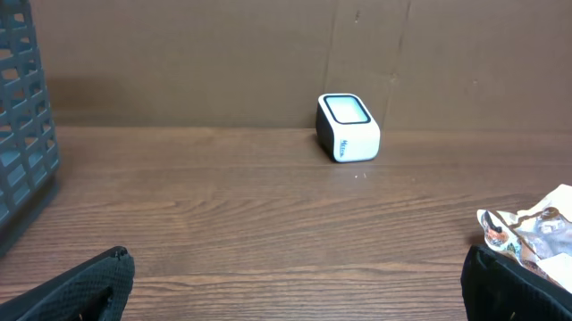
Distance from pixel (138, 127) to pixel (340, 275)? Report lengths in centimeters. My estimate is 49 cm.
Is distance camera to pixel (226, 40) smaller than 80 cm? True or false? True.
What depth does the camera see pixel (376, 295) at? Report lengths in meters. Roughly 0.28 m.
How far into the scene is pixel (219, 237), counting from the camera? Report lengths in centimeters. 34 cm, roughly.
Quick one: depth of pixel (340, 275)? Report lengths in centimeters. That's 30 cm.
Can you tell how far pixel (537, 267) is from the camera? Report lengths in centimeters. 30 cm from the camera.
